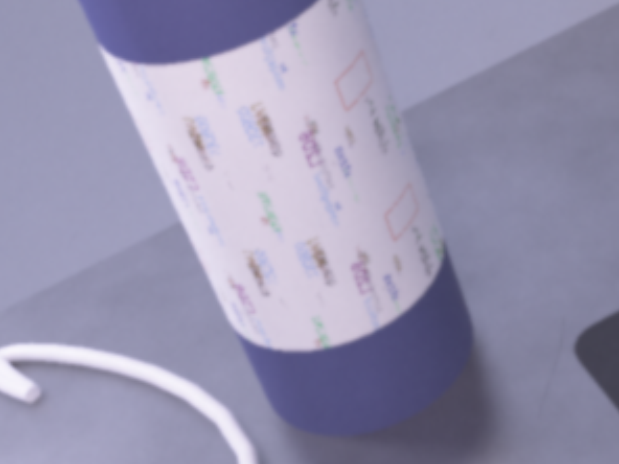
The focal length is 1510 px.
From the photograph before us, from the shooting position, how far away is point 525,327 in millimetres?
512

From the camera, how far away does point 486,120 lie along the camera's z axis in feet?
2.02

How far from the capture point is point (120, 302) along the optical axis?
0.60 metres

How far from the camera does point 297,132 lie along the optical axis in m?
0.43

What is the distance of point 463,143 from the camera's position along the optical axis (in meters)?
0.61

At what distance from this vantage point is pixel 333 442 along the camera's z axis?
50.0 cm
